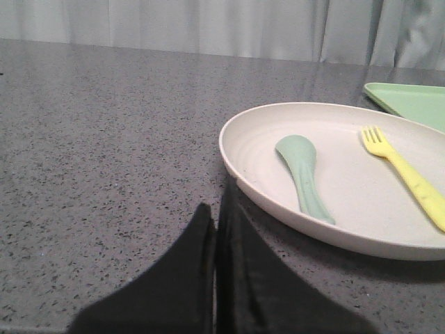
**Question:** Relative to the camera, is the point at (377, 211) farther off than the point at (176, 124)? (yes/no)
**Answer:** No

**Question:** Can you tell me which is farther away, the point at (128, 142) or the sage-green spoon at (302, 174)?
**Answer:** The point at (128, 142)

**Question:** Estimate the distance from the camera to the point at (422, 77). Measure in m.
**Answer:** 0.671 m

**Question:** Quick one: depth of the point at (387, 128), in m?
**Answer:** 0.368 m

**Question:** Which of the two, the point at (211, 39) or the point at (403, 256), is further from the camera?
**Answer:** The point at (211, 39)

**Question:** Please compute the straight-line distance between the sage-green spoon at (302, 174) and the point at (422, 77). Measure in m.
**Answer:** 0.535 m

**Question:** Based on this photo, what's the distance between the point at (211, 39) and the point at (128, 142), in m?
**Answer:** 0.452 m

